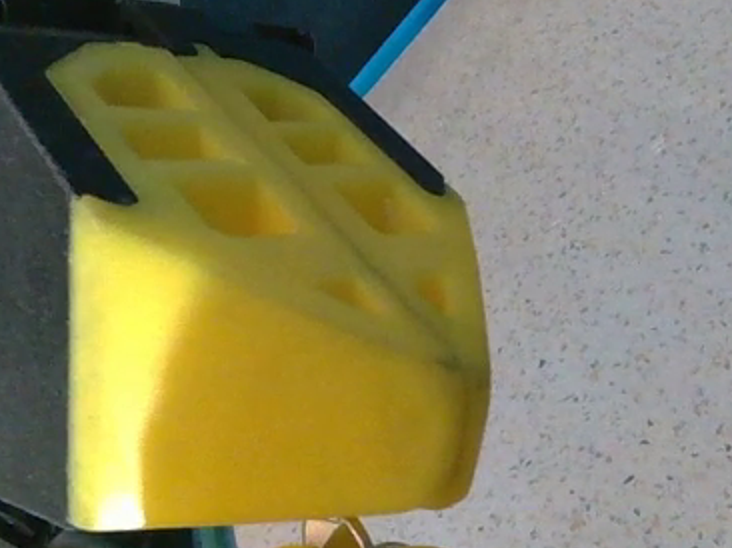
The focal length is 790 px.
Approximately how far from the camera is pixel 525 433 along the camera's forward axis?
0.323 metres

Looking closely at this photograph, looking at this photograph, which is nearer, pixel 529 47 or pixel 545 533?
pixel 545 533

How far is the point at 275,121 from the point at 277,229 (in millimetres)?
30

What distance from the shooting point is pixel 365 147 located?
0.101 m

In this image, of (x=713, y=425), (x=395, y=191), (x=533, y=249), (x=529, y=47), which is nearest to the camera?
(x=395, y=191)

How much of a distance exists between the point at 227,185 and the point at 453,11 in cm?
59.4

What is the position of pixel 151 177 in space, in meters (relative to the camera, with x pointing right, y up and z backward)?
(-0.021, 0.009, -0.075)

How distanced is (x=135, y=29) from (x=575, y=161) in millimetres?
322

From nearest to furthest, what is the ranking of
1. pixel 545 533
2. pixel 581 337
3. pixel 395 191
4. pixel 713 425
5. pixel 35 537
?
pixel 395 191 < pixel 713 425 < pixel 545 533 < pixel 581 337 < pixel 35 537

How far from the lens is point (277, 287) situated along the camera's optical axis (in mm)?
69

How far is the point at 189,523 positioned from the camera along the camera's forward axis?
0.073m

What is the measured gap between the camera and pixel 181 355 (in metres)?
0.068

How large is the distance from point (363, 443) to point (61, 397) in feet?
0.095

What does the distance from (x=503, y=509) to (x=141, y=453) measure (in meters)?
0.261

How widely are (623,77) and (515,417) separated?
195 mm

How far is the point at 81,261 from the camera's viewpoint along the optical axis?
0.068m

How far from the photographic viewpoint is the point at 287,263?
7.3 cm

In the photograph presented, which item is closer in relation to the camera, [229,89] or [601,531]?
[229,89]

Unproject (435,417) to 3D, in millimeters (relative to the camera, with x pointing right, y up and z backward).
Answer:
(6, -13, -69)

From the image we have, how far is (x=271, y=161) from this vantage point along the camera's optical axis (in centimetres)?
8.7

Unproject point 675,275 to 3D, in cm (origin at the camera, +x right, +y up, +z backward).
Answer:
(12.2, -0.1, -31.1)

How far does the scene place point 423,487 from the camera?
7.1 cm

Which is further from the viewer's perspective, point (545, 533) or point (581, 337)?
point (581, 337)
